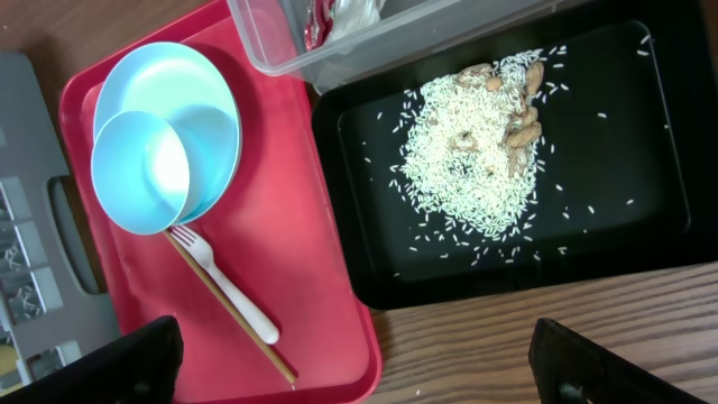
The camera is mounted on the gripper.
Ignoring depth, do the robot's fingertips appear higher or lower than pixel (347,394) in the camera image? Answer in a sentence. In the camera image, the robot's fingertips appear higher than pixel (347,394).
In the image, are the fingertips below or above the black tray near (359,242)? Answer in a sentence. In the image, the fingertips are below the black tray near (359,242).
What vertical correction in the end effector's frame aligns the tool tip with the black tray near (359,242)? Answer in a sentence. The TCP, moving up or down in the end effector's frame to center on the black tray near (359,242), needs to go 0.10 m down.
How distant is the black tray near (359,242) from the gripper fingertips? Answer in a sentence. The separation between the fingertips and the black tray near (359,242) measures 0.24 m.
